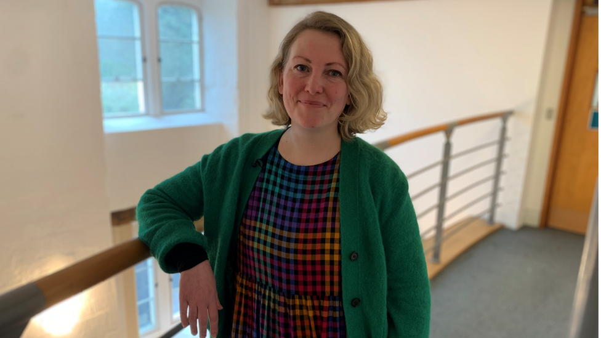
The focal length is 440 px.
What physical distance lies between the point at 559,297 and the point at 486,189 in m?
1.33

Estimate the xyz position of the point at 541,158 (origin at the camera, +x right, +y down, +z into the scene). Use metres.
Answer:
(1.84, -0.08, 3.32)

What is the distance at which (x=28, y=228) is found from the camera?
118 inches

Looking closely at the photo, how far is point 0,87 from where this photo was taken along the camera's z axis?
2.75 meters

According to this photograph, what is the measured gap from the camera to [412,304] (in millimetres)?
864

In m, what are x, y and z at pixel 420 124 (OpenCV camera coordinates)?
(1.04, -0.39, 3.79)

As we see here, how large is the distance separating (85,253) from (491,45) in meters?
3.43

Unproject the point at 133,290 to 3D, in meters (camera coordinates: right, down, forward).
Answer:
(-1.49, 1.09, 3.90)

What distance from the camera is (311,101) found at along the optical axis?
825 mm

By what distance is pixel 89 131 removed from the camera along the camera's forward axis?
10.6 ft

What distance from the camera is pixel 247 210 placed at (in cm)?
88

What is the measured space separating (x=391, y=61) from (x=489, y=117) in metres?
1.17

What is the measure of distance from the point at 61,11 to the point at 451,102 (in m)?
2.97

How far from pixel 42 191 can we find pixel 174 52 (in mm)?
2142

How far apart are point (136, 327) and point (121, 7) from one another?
2.97 metres

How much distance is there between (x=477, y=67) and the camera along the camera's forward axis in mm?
3352

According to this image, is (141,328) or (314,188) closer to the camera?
(314,188)

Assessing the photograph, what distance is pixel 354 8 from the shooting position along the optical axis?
3971 mm

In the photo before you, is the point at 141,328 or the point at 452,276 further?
the point at 141,328

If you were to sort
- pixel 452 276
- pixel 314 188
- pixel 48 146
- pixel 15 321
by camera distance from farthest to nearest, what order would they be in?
pixel 48 146 → pixel 452 276 → pixel 314 188 → pixel 15 321

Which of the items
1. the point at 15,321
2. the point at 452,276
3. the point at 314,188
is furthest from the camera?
the point at 452,276

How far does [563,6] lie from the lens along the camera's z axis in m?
3.02

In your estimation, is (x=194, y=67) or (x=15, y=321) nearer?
(x=15, y=321)
